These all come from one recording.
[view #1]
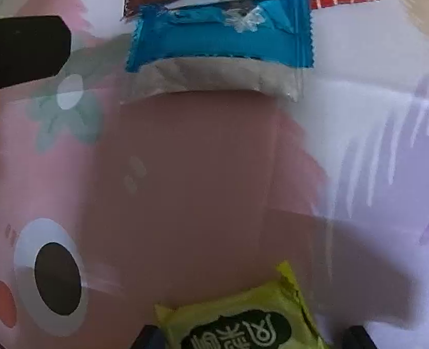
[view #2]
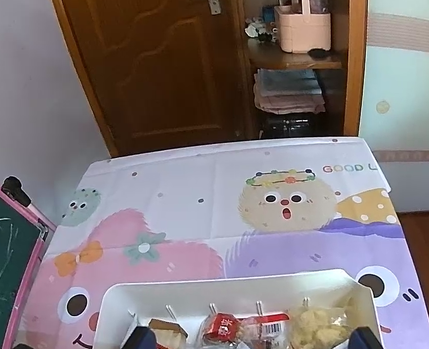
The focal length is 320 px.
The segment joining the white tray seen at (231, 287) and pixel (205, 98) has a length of 141.5 cm.
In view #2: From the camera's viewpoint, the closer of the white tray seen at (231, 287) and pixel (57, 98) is the white tray seen at (231, 287).
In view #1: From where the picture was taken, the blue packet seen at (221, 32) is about 11.0 cm away.
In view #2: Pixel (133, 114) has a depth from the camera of 175.3 cm.
